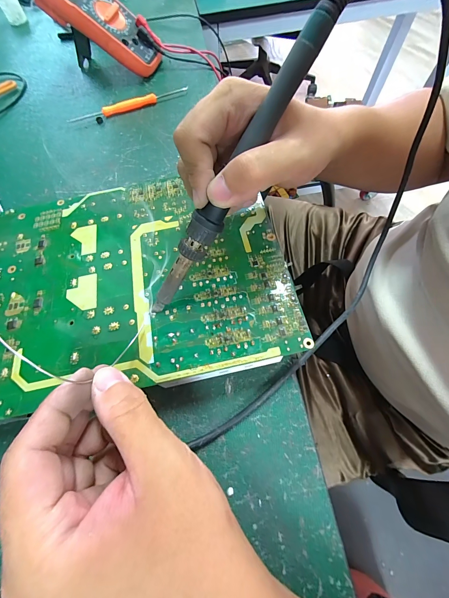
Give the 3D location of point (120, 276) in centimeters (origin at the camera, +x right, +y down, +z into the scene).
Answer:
(-9.0, -2.2, 23.3)

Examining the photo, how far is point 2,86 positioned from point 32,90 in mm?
42

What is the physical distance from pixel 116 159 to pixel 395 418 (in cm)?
50.3

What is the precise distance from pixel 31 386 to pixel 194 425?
12.2cm

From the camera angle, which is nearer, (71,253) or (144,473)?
(144,473)

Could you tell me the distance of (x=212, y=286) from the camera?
0.739 feet

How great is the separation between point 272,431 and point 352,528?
0.872 m

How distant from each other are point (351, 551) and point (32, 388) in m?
0.975

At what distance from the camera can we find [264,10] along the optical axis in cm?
48.5

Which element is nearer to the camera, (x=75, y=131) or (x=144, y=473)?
(x=144, y=473)

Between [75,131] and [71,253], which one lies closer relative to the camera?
[71,253]

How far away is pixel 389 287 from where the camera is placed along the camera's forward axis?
1.090 ft

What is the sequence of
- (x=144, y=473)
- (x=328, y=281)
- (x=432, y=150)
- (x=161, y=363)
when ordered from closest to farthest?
(x=144, y=473) < (x=161, y=363) < (x=432, y=150) < (x=328, y=281)

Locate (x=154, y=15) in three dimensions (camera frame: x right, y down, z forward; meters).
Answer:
(-0.134, -0.546, 0.460)

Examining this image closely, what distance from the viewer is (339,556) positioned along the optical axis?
19.3 cm

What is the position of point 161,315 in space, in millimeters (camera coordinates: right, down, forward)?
(-50, 11, 218)

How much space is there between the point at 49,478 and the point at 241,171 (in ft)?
0.534

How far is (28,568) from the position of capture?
0.102m

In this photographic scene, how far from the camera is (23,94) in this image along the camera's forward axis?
39.3cm

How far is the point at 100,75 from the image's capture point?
1.334ft

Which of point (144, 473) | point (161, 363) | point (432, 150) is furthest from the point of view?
point (432, 150)

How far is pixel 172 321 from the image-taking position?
21.6 centimetres

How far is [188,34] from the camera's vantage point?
446 mm
